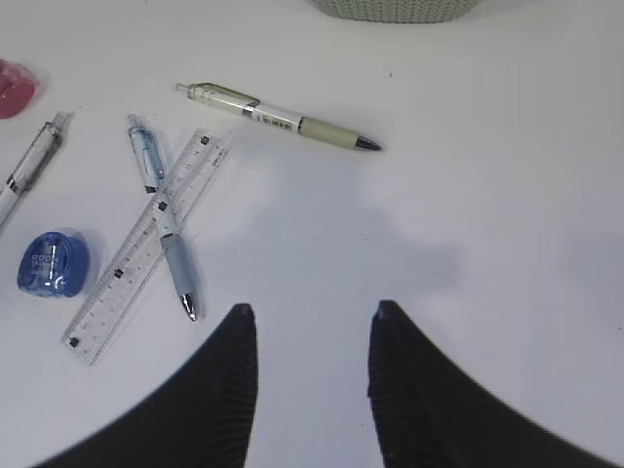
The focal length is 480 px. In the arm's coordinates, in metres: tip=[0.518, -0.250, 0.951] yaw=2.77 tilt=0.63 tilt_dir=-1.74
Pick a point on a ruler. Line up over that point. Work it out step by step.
Ruler: pixel (90, 333)
Going straight down, the gripper lands at: (345, 308)
Gap right in the image ~ -0.158 m
Gap up in the image ~ -0.013 m
Image right, in the arm's axes = (cos(yaw), sin(yaw)) = (cos(2.77), sin(2.77)) = (-0.932, 0.363)
Image up, in the arm's axes = (-sin(yaw), cos(yaw)) = (-0.363, -0.932)
Move = gap right * image right + gap up * image up = -0.158 * (-0.932, 0.363) + (-0.013) * (-0.363, -0.932) = (0.152, -0.045) m
Goal = tip + move = (0.518, -0.250) + (0.152, -0.045) = (0.670, -0.295) m
Length of the move = sqrt(0.152**2 + (-0.045)**2) = 0.159 m
Lined up before the move (within 0.02 m)? 0.159 >= 0.02, so no
